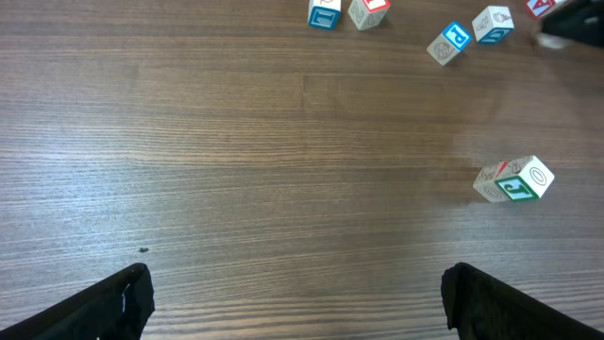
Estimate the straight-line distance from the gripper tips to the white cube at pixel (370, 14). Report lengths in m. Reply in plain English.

My estimate: 0.322 m.

